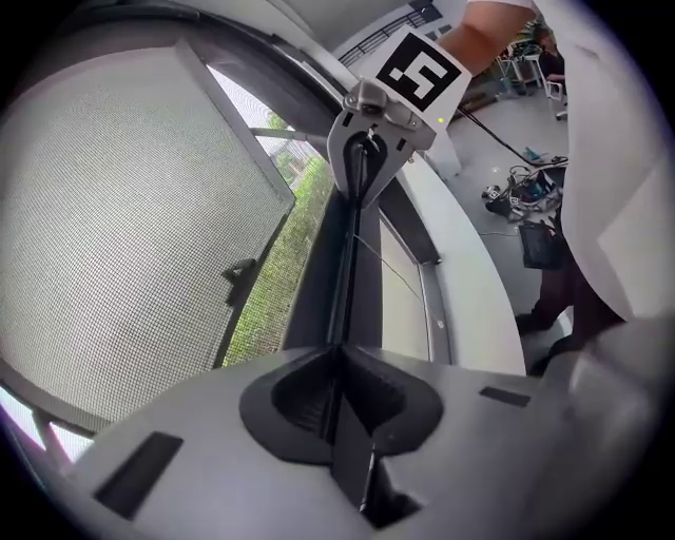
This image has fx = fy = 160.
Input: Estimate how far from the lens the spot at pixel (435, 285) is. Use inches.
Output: 29.8 inches
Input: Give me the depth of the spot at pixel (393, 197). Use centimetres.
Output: 57.6 centimetres
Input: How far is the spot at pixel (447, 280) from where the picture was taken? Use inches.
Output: 29.0 inches
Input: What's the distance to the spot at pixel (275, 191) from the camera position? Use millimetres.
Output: 523 millimetres
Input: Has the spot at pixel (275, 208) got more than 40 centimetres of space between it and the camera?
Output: yes
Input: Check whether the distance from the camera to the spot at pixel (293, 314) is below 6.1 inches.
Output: yes
